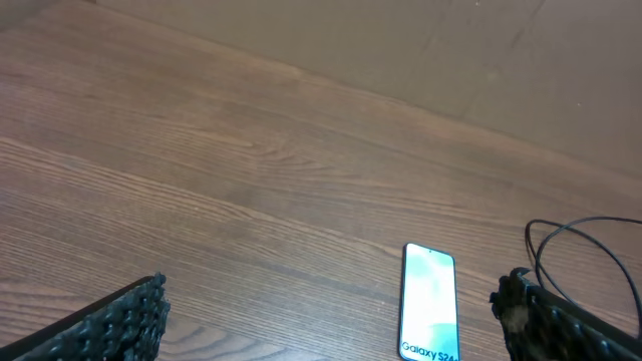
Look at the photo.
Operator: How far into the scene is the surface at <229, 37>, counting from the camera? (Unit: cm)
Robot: Roughly 67.5 cm
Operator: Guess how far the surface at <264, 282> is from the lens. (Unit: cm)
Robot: Roughly 39.3 cm
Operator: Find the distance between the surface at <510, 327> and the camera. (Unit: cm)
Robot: Roughly 8.9 cm
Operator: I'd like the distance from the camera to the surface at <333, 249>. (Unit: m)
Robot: Roughly 0.444 m
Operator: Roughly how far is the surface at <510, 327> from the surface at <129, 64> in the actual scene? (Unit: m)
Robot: Roughly 0.673 m
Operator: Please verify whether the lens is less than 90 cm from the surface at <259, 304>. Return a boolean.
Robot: True
